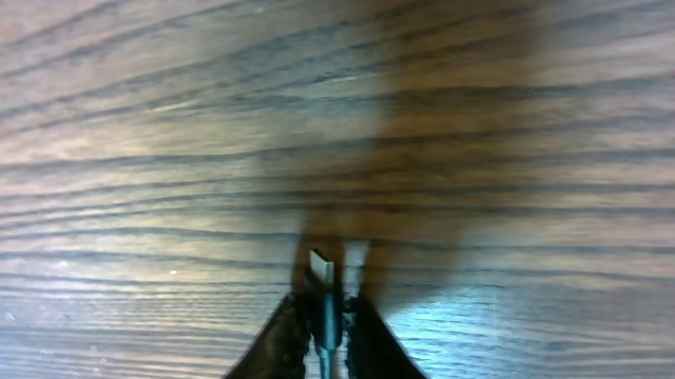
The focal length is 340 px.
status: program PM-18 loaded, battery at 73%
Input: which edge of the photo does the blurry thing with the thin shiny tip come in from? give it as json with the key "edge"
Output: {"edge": "bottom"}
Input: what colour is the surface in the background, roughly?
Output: brown
Input: What's the length of the vector from point (353, 363) to the spot @ (323, 270)?
Output: About 0.9 inches.
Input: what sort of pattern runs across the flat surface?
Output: wavy wood grain lines
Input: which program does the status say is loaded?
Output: PM-18
